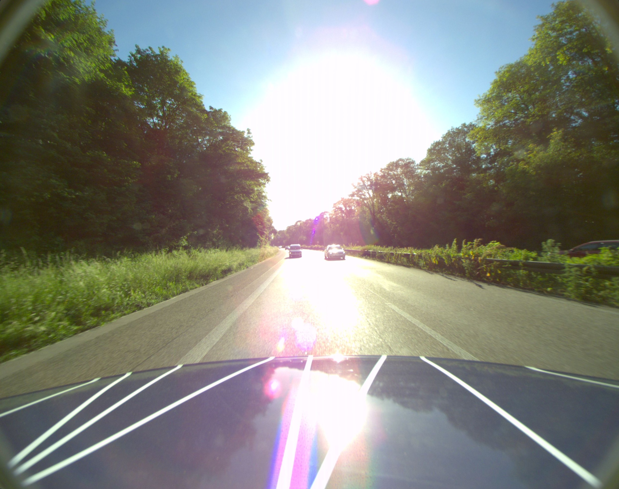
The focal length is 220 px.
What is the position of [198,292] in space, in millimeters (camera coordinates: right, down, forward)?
(-4569, 1833, 8825)

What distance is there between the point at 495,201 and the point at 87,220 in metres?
37.0

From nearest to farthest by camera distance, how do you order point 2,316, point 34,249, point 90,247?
point 2,316 < point 34,249 < point 90,247

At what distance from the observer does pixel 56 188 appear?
26.2 feet

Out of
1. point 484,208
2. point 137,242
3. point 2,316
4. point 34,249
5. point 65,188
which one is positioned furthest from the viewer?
point 484,208

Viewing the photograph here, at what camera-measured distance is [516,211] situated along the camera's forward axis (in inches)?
888

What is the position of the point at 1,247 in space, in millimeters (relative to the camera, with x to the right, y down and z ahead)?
(-9639, 0, 6766)

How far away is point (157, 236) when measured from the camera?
502 inches

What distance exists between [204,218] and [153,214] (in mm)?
6942

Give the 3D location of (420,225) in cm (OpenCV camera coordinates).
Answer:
(2232, -433, 4415)

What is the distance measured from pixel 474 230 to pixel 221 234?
3334 cm

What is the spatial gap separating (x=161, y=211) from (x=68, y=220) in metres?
5.25

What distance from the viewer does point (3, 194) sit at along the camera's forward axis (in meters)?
6.93

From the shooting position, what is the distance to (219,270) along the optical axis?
11.6 m

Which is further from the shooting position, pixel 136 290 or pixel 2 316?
pixel 136 290

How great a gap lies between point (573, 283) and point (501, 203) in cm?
2608

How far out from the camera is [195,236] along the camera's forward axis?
58.4ft

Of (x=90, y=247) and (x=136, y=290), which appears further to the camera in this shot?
(x=90, y=247)

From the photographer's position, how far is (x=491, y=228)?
27897 millimetres

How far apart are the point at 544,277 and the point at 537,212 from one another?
23.5 meters

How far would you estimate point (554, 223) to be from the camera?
69.7 feet

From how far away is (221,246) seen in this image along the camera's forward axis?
22166 mm

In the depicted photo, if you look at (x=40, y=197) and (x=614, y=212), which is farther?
(x=614, y=212)
